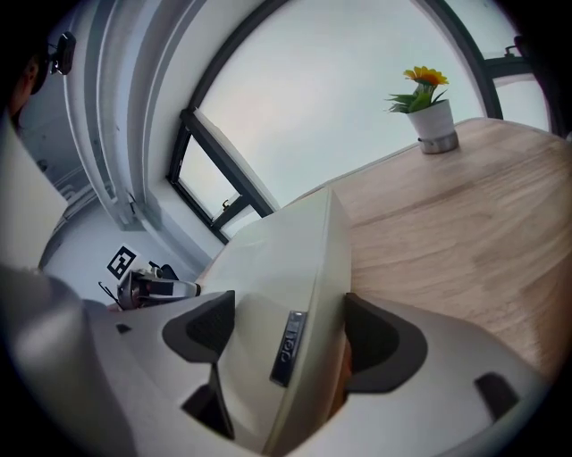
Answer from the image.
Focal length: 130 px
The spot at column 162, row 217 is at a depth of 1450 millimetres.
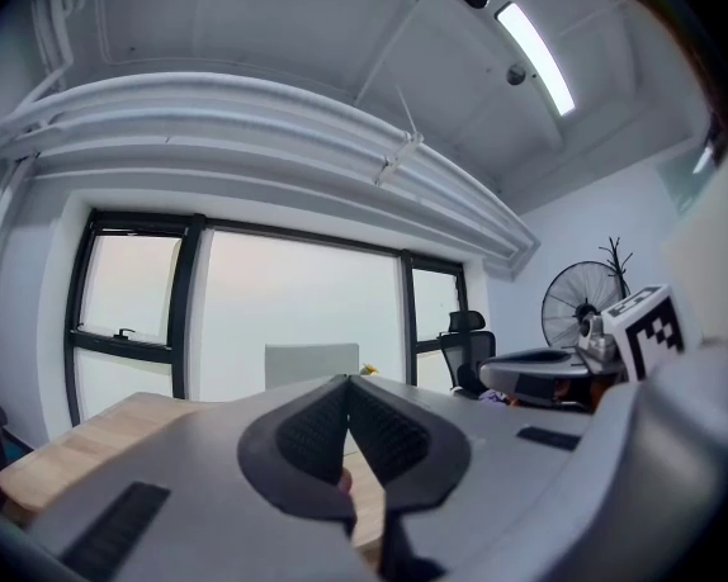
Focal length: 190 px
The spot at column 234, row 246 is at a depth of 1130 millimetres.
